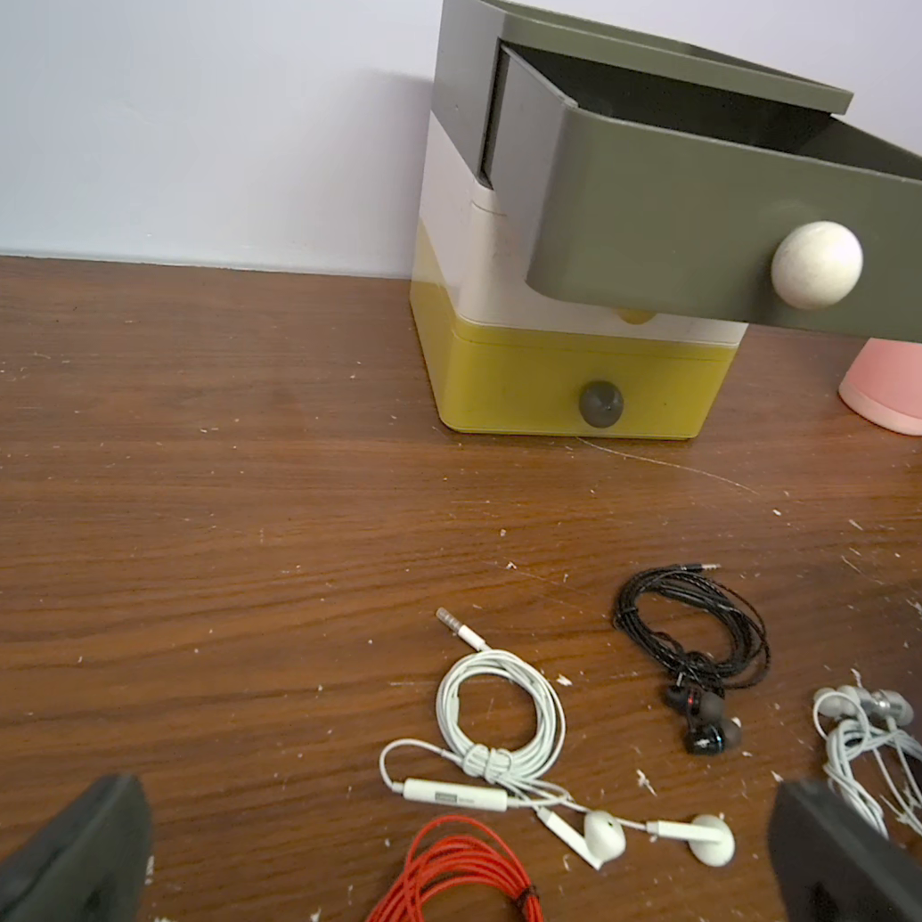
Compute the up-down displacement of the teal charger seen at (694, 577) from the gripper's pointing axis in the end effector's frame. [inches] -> This photo doesn't show any teal charger.
